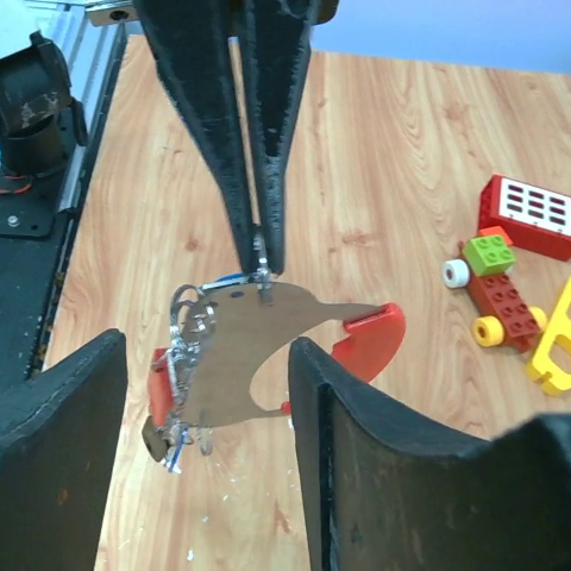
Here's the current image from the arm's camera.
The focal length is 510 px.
1. How far does the block at pixel (489, 255) lie from the point of view of this shot?
469 mm
2. From the jaws, how far left or right is the block at pixel (489, 255)?
right: 248 mm
